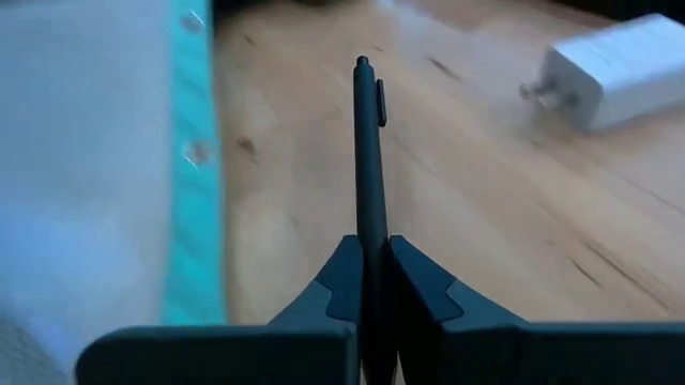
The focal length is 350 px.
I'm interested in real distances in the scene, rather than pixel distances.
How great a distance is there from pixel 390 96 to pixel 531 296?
12.2 cm

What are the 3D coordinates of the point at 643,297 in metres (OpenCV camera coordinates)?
(0.086, 0.030, 0.098)

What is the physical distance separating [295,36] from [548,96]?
7.27 inches

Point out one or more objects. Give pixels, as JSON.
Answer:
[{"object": "thin black pen", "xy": [367, 160]}]

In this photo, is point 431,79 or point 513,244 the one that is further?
point 431,79

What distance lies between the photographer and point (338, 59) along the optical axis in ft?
0.748

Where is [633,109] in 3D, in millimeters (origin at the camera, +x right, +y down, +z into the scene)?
(113, -33, 133)

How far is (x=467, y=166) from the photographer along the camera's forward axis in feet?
0.475

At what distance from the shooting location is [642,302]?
9.8cm

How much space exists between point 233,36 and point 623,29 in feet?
0.870

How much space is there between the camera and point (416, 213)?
13.6 centimetres

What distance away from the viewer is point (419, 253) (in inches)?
3.56

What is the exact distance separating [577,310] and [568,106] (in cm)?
8.9

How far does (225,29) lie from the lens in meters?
0.310

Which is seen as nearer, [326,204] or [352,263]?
[352,263]

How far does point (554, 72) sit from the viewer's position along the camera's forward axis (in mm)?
148

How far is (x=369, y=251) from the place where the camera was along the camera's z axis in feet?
0.315

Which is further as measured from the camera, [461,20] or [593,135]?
[461,20]
